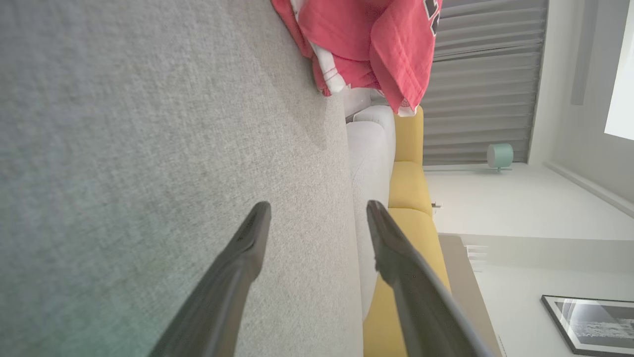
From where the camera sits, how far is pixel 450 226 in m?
2.007

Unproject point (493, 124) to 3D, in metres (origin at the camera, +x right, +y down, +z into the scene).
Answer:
(2.351, -0.881, 3.178)

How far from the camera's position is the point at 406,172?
7.936 ft

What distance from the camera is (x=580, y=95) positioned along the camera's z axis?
8.500ft

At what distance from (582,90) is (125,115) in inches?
159.43

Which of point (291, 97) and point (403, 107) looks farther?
point (403, 107)

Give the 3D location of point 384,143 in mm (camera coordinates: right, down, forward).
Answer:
(370, -261, 1347)

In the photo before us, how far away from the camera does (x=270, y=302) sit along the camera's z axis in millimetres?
157

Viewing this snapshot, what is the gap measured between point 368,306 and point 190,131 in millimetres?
870

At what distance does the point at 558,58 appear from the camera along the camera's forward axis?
2678 mm

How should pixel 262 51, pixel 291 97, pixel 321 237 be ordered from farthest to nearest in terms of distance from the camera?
pixel 321 237 → pixel 291 97 → pixel 262 51

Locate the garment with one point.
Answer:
(366, 45)

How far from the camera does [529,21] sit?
8.731ft

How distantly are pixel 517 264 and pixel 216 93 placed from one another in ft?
7.889

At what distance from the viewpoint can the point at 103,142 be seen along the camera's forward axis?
7.5 cm

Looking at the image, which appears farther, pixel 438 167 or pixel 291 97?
pixel 438 167

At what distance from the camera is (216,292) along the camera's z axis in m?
0.064

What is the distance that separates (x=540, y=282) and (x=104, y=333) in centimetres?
241.8
